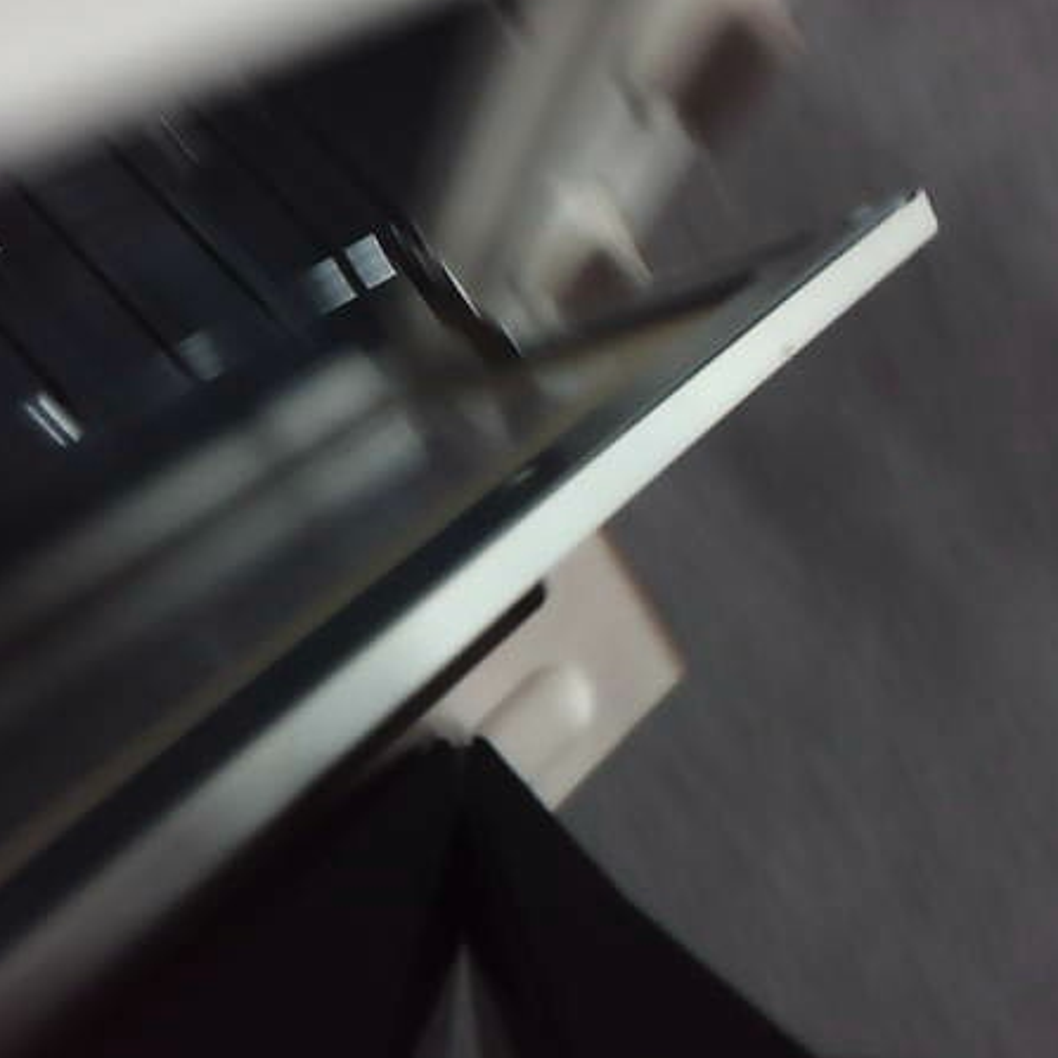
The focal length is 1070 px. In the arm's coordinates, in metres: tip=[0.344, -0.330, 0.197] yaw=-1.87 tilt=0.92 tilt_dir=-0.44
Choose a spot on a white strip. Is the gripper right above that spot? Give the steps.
White strip: pixel (268, 775)
Going straight down, the gripper lands at: (343, 986)
Offset right in the image ≈ -0.023 m
Offset up in the image ≈ -0.010 m (as if seen from straight overhead; perspective puts the point's pixel above the landing spot)
Image right, in the arm's axes = (cos(yaw), sin(yaw)) = (cos(-1.87), sin(-1.87)) = (-0.295, -0.956)
Image up, in the arm's axes = (-sin(yaw), cos(yaw)) = (0.956, -0.295)
Move = offset right × image right + offset up × image up = -0.023 × (-0.295, -0.956) + (-0.010) × (0.956, -0.295) = (-0.003, 0.025) m
New position = tip + move = (0.344, -0.330) + (-0.003, 0.025) = (0.341, -0.305) m
Distance to move = √((-0.003)² + 0.025²) = 0.025 m
Lined up (within 0.02 m)? 0.025 ≥ 0.02, so no
